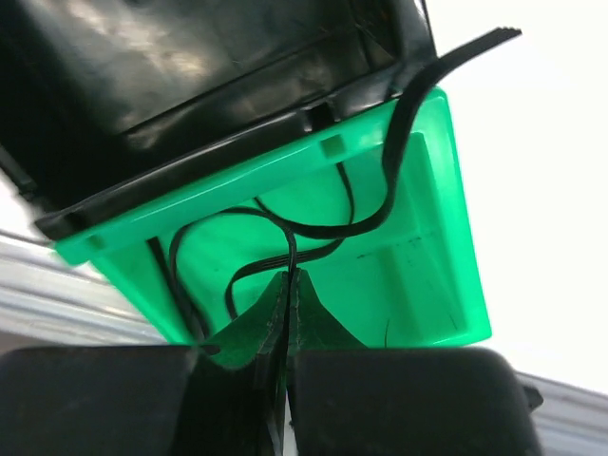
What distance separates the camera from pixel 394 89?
10.8 cm

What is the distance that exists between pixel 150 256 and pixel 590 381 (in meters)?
0.403

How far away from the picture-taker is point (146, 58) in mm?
167

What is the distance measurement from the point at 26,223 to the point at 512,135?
278 mm

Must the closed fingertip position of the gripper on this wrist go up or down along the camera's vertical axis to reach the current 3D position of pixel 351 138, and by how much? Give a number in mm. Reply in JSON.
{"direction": "up", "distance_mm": 47}

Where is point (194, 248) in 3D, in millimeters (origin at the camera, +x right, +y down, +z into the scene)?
(-69, 11, 231)

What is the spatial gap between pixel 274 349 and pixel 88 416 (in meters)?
0.047

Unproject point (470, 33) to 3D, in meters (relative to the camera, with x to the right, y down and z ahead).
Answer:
(0.075, -0.090, 0.169)

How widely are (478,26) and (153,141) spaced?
0.163m

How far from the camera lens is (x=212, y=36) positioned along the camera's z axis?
16.3 centimetres

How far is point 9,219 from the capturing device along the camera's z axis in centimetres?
21.3

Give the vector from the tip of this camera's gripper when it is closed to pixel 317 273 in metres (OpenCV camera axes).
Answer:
(0.013, 0.008, 0.090)

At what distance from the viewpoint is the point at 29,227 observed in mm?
217

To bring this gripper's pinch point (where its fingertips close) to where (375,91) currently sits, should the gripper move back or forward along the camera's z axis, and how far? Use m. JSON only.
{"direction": "back", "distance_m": 0.041}

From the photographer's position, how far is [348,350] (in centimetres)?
3.4

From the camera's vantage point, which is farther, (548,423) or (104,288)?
(548,423)

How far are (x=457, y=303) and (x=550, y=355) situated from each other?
0.736ft

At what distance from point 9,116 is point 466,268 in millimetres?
201

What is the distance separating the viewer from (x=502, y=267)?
0.840ft

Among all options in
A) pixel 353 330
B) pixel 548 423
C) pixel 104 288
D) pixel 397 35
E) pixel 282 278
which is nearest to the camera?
pixel 397 35

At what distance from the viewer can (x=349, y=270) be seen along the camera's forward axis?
0.232 metres

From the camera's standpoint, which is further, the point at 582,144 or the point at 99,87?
the point at 582,144

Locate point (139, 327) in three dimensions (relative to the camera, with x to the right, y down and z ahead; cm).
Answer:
(-12.1, 7.0, 27.1)

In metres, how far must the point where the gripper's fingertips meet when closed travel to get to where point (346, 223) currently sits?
0.084

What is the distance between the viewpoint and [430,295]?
0.188 metres

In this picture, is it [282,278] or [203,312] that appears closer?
[282,278]

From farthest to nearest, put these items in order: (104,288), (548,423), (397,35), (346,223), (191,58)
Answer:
(548,423) > (104,288) > (346,223) > (191,58) > (397,35)
